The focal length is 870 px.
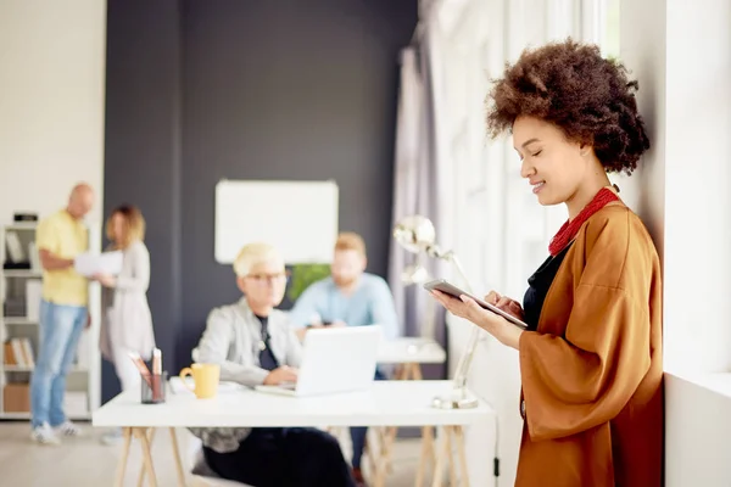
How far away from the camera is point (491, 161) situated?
4.19 meters

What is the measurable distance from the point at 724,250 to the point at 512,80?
1.93 feet

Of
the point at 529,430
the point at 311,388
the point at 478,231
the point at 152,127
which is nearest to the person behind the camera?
the point at 529,430

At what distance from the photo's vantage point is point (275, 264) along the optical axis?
3314 millimetres

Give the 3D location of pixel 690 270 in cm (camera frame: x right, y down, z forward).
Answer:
(69, 6, 186)

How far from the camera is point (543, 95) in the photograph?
1.83m

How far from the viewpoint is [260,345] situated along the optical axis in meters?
3.30

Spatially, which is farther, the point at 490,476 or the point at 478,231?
the point at 478,231

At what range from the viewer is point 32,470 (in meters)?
4.65

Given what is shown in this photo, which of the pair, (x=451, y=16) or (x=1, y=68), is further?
(x=1, y=68)

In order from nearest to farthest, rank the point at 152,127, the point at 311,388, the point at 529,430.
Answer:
1. the point at 529,430
2. the point at 311,388
3. the point at 152,127

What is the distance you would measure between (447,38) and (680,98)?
3960 mm

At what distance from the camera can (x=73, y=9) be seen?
6.69 metres

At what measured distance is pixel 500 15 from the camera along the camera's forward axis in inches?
162

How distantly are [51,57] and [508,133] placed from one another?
5.48 meters

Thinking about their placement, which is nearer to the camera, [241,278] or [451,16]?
[241,278]

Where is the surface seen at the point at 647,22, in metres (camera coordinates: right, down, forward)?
(0.63, -0.49, 1.95)

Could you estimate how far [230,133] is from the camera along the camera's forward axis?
22.5 feet

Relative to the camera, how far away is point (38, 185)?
6555 mm

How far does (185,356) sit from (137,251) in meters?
1.46

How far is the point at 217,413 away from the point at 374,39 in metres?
4.78

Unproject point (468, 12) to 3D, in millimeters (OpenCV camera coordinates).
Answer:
(591, -1325, 5004)

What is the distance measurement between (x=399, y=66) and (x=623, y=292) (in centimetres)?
545
